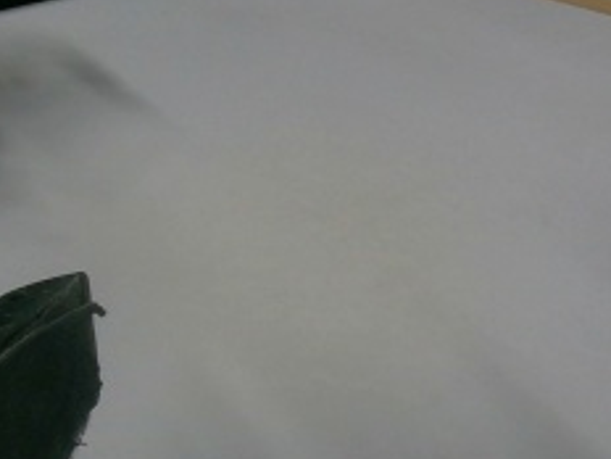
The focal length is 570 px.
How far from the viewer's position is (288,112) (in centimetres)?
34.7

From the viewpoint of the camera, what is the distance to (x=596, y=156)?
0.293 m

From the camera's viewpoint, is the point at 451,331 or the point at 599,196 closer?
the point at 451,331

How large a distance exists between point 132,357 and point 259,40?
295 mm

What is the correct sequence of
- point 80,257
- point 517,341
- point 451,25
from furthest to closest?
1. point 451,25
2. point 80,257
3. point 517,341

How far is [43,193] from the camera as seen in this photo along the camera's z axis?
29.2cm

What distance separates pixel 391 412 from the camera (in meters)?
0.183

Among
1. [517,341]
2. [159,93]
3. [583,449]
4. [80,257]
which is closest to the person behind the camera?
[583,449]

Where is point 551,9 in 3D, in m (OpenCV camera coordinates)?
(0.194, -0.173, 0.456)

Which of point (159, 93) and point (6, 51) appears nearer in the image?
point (159, 93)

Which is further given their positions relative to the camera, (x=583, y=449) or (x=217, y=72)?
(x=217, y=72)

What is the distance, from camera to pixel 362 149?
309 millimetres

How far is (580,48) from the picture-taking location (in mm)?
395

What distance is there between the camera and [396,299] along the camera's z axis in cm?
22.2

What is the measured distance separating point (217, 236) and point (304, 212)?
0.137ft

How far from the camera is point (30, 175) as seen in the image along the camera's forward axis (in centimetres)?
30.6

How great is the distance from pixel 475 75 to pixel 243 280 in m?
0.226

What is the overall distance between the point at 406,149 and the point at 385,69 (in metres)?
0.100

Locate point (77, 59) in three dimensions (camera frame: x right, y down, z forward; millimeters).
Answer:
(-166, -123, 427)

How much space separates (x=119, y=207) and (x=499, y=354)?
186mm

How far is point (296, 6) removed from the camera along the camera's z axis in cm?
49.2

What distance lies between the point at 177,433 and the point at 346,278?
90 millimetres

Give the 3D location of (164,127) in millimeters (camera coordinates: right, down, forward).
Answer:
(-82, -59, 339)
